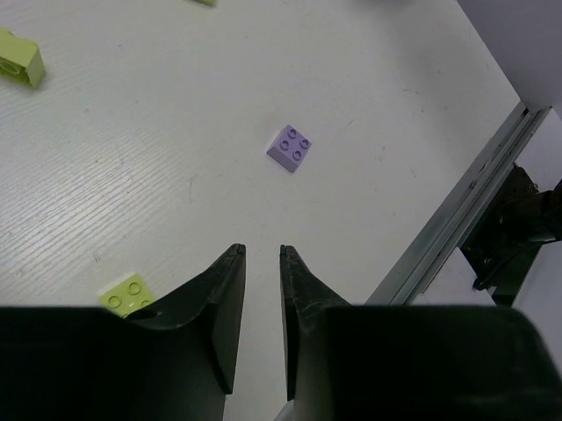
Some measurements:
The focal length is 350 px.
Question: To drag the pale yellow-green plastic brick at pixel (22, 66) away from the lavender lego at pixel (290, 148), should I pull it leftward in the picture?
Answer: Yes.

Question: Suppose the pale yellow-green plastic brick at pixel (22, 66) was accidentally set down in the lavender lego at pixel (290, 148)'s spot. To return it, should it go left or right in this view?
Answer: Left.

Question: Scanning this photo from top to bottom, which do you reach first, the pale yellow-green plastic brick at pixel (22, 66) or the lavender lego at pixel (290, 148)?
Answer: The pale yellow-green plastic brick.

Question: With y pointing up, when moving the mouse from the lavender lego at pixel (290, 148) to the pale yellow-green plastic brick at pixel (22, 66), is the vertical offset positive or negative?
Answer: Positive.

